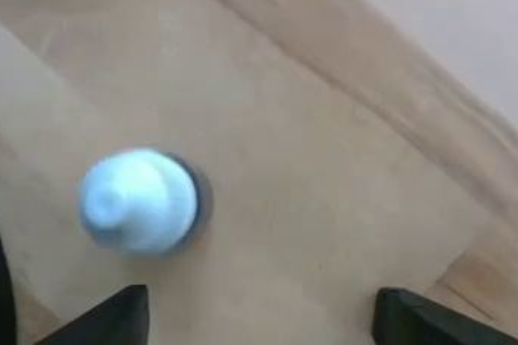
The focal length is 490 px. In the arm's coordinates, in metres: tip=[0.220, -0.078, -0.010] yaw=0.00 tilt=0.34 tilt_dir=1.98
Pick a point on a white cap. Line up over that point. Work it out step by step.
White cap: pixel (137, 192)
Where the gripper would land: (276, 308)
Offset right in the image ~ -0.018 m
Offset up in the image ~ 0.025 m
Image right, in the arm's axes = (cos(yaw), sin(yaw)) = (cos(0.00), sin(0.00)) = (1.000, 0.000)
Image up, in the arm's axes = (-sin(yaw), cos(yaw)) = (0.000, 1.000)
Move = offset right * image right + offset up * image up = -0.018 * (1.000, 0.000) + 0.025 * (0.000, 1.000) = (-0.018, 0.025) m
New position = tip + move = (0.220, -0.078) + (-0.018, 0.025) = (0.202, -0.053) m
Distance to move = sqrt((-0.018)**2 + 0.025**2) = 0.031 m
Lined up to begin with (within 0.02 m)? 0.031 >= 0.02, so no
